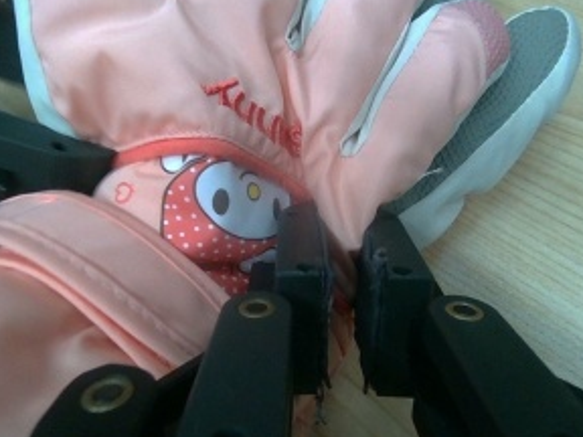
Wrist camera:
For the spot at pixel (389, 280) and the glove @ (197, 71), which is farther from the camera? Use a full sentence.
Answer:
Comparing the spot at pixel (389, 280) with the glove @ (197, 71), the object at greater depth is the glove @ (197, 71).
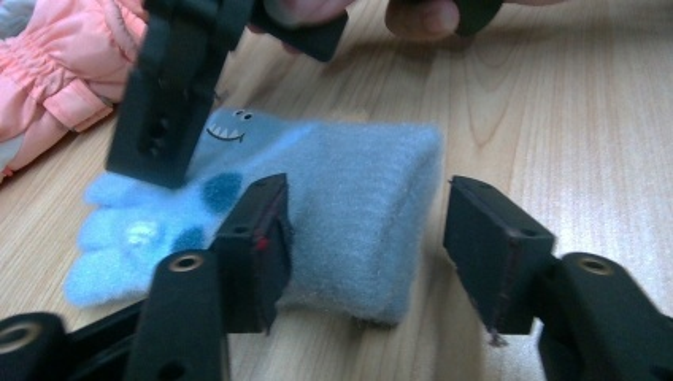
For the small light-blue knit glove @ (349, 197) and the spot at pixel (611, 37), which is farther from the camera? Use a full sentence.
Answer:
Comparing the small light-blue knit glove @ (349, 197) with the spot at pixel (611, 37), the object at greater depth is the spot at pixel (611, 37).
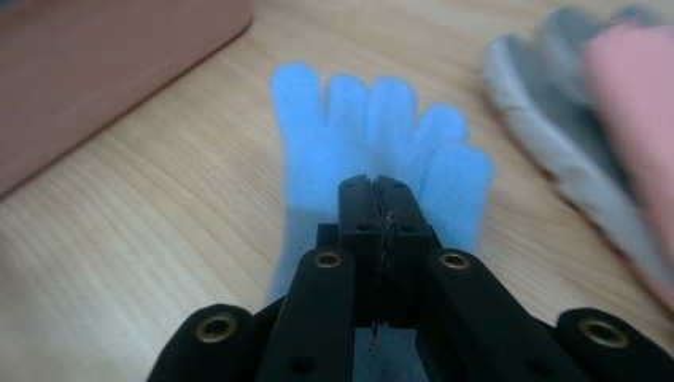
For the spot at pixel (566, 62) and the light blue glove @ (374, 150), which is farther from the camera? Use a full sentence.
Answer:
Comparing the spot at pixel (566, 62) with the light blue glove @ (374, 150), the object at greater depth is the spot at pixel (566, 62).
